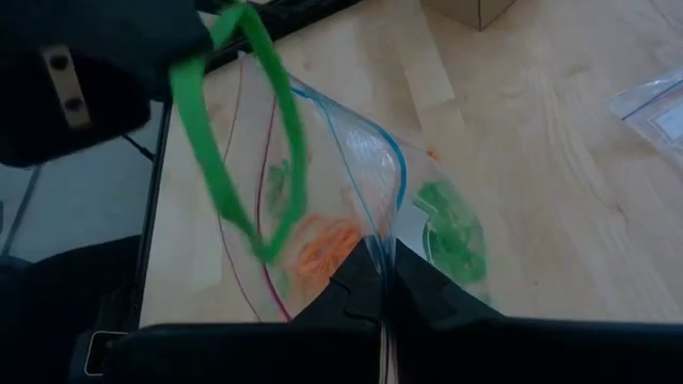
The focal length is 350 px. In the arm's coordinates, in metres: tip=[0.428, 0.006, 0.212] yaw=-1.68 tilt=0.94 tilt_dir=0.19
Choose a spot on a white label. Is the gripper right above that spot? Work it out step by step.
White label: pixel (667, 116)
Going straight down, the gripper lands at: (452, 336)
Gap right in the picture: about 0.195 m
Gap up in the picture: about 0.155 m
Picture right, in the arm's axes = (cos(yaw), sin(yaw)) = (cos(-1.68), sin(-1.68)) = (-0.109, -0.994)
Picture up, in the arm's axes = (-sin(yaw), cos(yaw)) = (0.994, -0.109)
Move = gap right * picture right + gap up * picture up = 0.195 * (-0.109, -0.994) + 0.155 * (0.994, -0.109) = (0.133, -0.211) m
Target = tip + move = (0.428, 0.006) + (0.133, -0.211) = (0.561, -0.205) m
Length of the move = sqrt(0.133^2 + (-0.211)^2) = 0.249 m
Lined up (within 0.02 m)? 0.249 >= 0.02, so no
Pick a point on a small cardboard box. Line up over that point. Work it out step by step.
Small cardboard box: pixel (471, 16)
Going straight down, the gripper lands at: (452, 336)
Gap right in the picture: about 0.074 m
Gap up in the picture: about 0.328 m
Picture right, in the arm's axes = (cos(yaw), sin(yaw)) = (cos(-1.68), sin(-1.68)) = (-0.109, -0.994)
Picture up, in the arm's axes = (-sin(yaw), cos(yaw)) = (0.994, -0.109)
Move = gap right * picture right + gap up * picture up = 0.074 * (-0.109, -0.994) + 0.328 * (0.994, -0.109) = (0.318, -0.109) m
Target = tip + move = (0.428, 0.006) + (0.318, -0.109) = (0.746, -0.103) m
Length of the move = sqrt(0.318^2 + (-0.109)^2) = 0.336 m
Lined up to begin with (within 0.02 m)? 0.336 >= 0.02, so no
